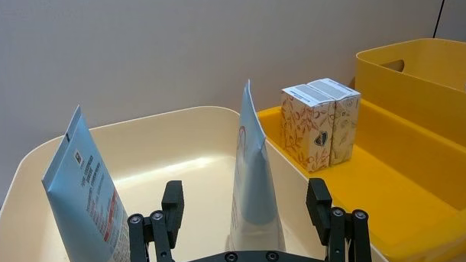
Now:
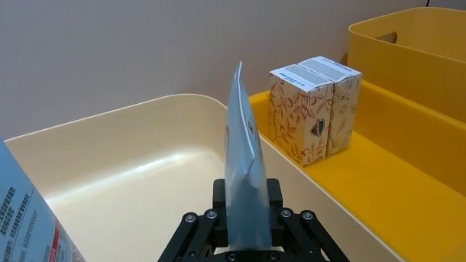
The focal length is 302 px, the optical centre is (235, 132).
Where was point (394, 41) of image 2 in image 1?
[401, 68]
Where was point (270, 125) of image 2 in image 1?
[281, 136]
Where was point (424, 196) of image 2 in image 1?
[414, 204]
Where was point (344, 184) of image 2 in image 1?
[343, 190]
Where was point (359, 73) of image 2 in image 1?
[358, 93]
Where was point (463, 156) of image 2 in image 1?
[448, 168]
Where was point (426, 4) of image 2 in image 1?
[433, 36]
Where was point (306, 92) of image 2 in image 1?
[311, 107]
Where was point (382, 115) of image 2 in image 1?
[381, 132]
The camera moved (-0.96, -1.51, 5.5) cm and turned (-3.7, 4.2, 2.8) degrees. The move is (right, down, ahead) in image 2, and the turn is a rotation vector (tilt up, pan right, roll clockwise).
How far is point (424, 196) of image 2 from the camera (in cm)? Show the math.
In image 1: (414, 204)
Lens distortion: small
Corrected for the turn = (414, 204) rotated by (3.7, -4.2, -2.8) degrees = (386, 173)
Parallax in x = 386 - 424 = -38 px
Pixels from centre = 386 - 235 = 151 px
Depth = (focal length × move right - pixels from centre × move ahead) / parallax = (302 × (-0.96) - 151 × 5.5) / (-38) = (-289.92 - 830.5) / (-38) = -1120.42 / (-38) = 29.5 cm
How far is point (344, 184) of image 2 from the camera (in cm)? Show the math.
In image 1: (343, 190)
Lens distortion: small
Corrected for the turn = (343, 190) rotated by (3.7, -4.2, -2.8) degrees = (320, 164)
Parallax in x = 320 - 344 = -24 px
Pixels from centre = 320 - 235 = 85 px
Depth = (focal length × move right - pixels from centre × move ahead) / parallax = (302 × (-0.96) - 85 × 5.5) / (-24) = (-289.92 - 467.5) / (-24) = -757.42 / (-24) = 31.6 cm
